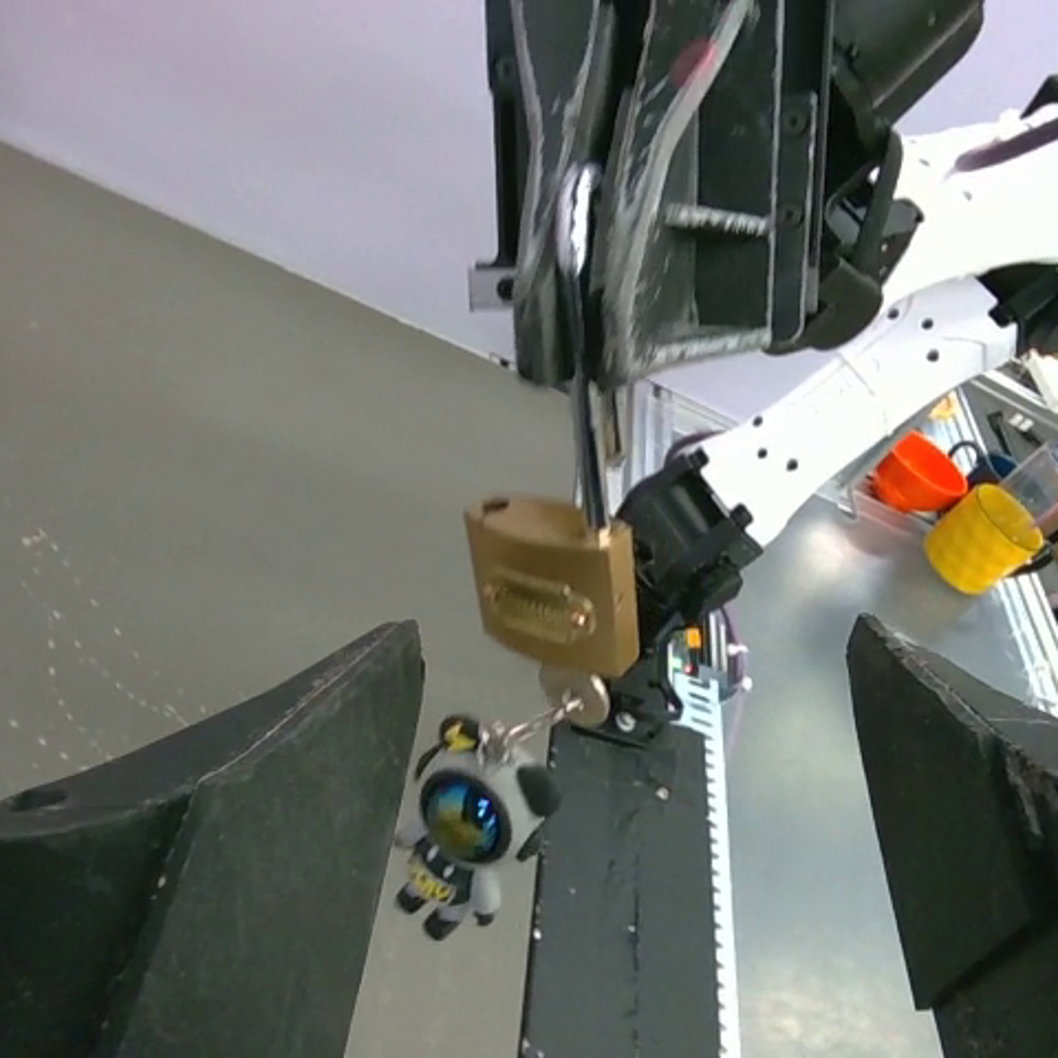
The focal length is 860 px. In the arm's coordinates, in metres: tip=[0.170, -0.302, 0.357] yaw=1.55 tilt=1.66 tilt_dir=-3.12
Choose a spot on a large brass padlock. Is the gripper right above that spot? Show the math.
Large brass padlock: at (554, 578)
Spot straight below the gripper: (631, 641)
Gap right in the image ~ -0.017 m
Gap up in the image ~ 0.003 m
Image right, in the arm's axes = (cos(yaw), sin(yaw)) = (cos(1.55), sin(1.55)) = (0.021, 1.000)
Image up, in the arm's axes = (-sin(yaw), cos(yaw)) = (-1.000, 0.021)
Move = gap right * image right + gap up * image up = -0.017 * (0.021, 1.000) + 0.003 * (-1.000, 0.021) = (-0.003, -0.017) m
Target = tip + move = (0.170, -0.302) + (-0.003, -0.017) = (0.167, -0.319) m
Length of the move = sqrt((-0.003)**2 + (-0.017)**2) = 0.017 m
Lined up (within 0.02 m)? 0.017 < 0.02, so yes
